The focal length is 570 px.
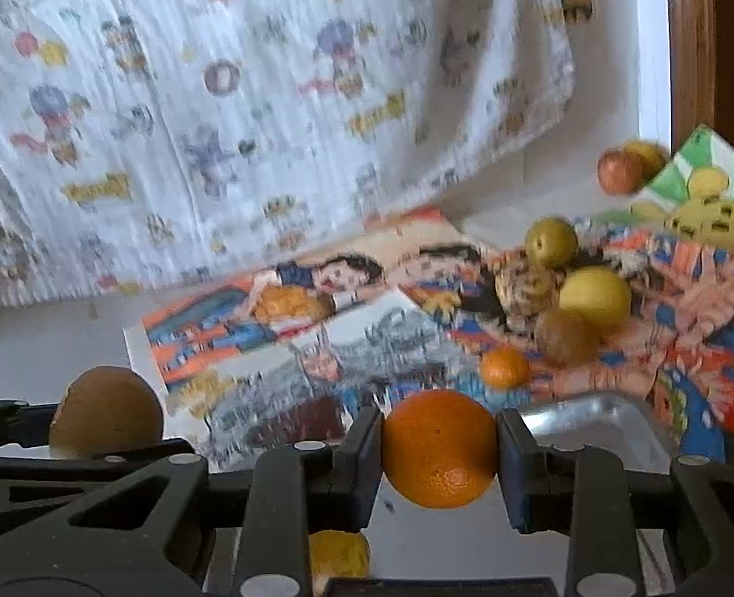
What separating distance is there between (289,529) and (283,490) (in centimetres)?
1.1

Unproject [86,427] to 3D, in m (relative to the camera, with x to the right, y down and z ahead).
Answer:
(-0.115, 0.052, 0.209)

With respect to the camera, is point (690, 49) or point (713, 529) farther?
point (690, 49)

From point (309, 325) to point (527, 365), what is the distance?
0.740ft

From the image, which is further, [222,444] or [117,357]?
[117,357]

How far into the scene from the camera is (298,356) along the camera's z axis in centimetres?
51.6

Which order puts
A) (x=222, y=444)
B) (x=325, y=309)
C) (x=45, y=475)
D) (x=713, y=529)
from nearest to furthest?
(x=713, y=529) → (x=45, y=475) → (x=222, y=444) → (x=325, y=309)

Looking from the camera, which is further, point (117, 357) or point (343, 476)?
point (117, 357)

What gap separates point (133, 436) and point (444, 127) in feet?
1.763

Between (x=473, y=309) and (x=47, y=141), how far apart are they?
18.11 inches

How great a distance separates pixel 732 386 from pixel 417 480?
361mm

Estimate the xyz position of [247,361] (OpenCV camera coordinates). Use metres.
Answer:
(-0.109, 0.057, 0.516)

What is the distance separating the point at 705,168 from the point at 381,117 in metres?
0.443

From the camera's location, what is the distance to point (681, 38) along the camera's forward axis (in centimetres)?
63.6

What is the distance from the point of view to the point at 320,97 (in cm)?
57.3

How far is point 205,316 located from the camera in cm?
60.3

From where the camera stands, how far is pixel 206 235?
59.4 centimetres

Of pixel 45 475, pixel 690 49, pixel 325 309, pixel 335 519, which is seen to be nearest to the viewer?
pixel 335 519

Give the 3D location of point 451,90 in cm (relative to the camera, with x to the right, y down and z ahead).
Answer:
(9.4, -24.3, 63.6)

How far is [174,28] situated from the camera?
500 mm

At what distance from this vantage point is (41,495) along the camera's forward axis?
147 mm

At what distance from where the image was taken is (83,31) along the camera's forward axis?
1.547ft

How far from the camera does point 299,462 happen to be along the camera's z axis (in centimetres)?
9.2
